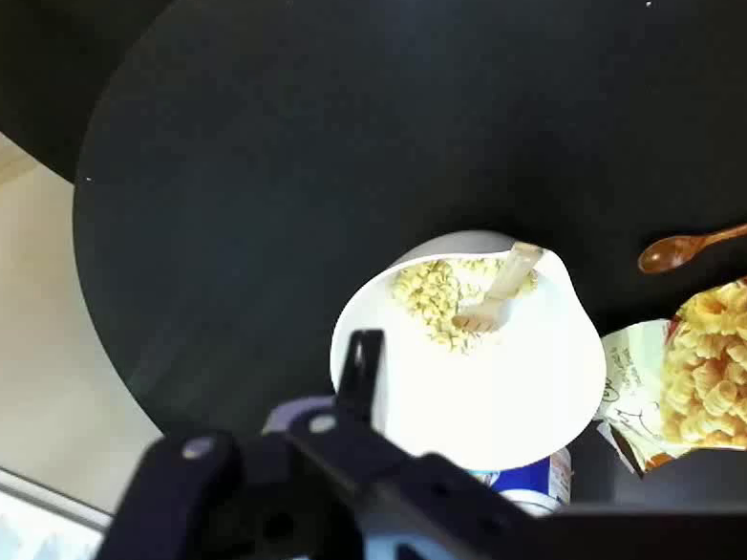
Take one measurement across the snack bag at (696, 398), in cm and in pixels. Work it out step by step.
True size ≈ 17.4 cm
Edges: (677, 310), (707, 449)
Apparent size = √((707 - 677)² + (449 - 310)²) = 142 px
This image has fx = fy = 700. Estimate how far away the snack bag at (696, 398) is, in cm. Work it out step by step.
Depth = focal length × true size / apparent size = 700 × 17.4 / 142 = 85.8 cm
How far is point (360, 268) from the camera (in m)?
0.866
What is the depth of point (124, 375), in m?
1.057
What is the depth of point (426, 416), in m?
0.829
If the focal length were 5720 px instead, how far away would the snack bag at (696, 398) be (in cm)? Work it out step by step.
Depth = focal length × true size / apparent size = 5720 × 17.4 / 142 = 700.9 cm
